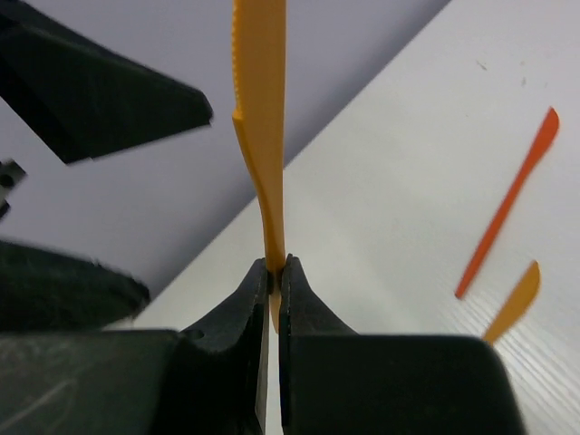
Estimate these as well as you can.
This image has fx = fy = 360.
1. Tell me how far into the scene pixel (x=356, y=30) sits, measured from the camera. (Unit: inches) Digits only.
18.1
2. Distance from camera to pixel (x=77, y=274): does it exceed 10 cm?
no
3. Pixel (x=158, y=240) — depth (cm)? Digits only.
51.7
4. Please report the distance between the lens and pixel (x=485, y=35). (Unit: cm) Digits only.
39.5
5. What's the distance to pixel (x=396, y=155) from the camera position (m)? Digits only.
0.387
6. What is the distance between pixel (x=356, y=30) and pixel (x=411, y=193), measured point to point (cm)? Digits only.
24.7
